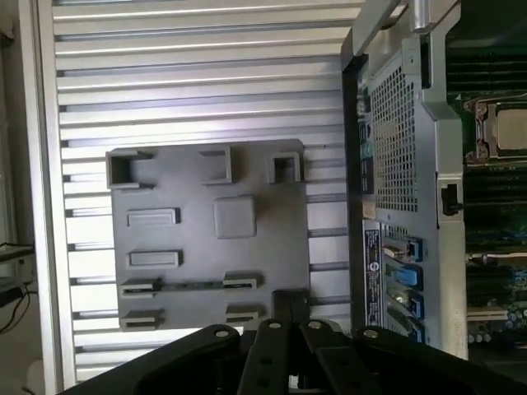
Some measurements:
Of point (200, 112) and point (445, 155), point (445, 155) is higher.
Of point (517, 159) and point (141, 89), point (517, 159) is higher.
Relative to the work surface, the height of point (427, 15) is 17 cm.
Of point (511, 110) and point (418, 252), point (511, 110) is lower.
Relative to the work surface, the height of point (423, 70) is 16 cm.
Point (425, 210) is 16 cm above the work surface.
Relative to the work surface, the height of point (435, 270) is 17 cm.
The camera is 37 cm above the work surface.
